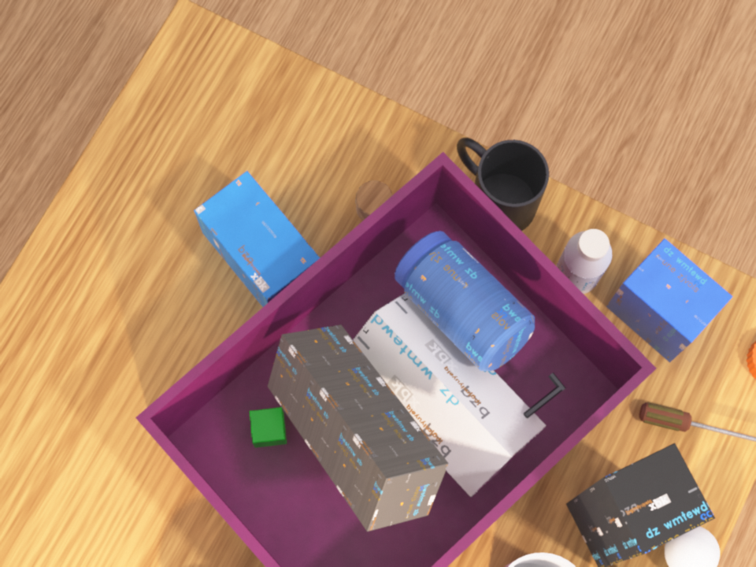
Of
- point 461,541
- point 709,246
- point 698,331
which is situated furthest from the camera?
point 709,246

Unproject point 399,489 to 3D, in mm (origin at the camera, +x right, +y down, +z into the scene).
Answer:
(19, 181, 1151)

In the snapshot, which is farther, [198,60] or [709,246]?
[709,246]

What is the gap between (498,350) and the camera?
1247 mm

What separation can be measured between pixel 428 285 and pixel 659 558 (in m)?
0.37

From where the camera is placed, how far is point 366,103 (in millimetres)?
1457

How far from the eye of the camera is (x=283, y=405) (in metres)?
1.27

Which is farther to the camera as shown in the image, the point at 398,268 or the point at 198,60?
the point at 198,60

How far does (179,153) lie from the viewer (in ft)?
4.72

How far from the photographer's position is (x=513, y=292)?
4.587 ft

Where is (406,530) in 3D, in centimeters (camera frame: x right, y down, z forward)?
(2.9, 25.1, 133.0)

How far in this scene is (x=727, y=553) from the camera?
206.5 cm

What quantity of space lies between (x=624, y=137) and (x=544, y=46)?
0.705 ft

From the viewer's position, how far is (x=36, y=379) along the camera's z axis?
1370 millimetres

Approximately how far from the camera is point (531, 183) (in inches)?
55.61

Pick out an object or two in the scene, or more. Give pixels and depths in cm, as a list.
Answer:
- screwdriver (678, 420): 134.5 cm
- cube (268, 427): 132.3 cm

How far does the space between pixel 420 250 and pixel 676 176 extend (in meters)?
1.07

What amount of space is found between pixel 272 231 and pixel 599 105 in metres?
1.08
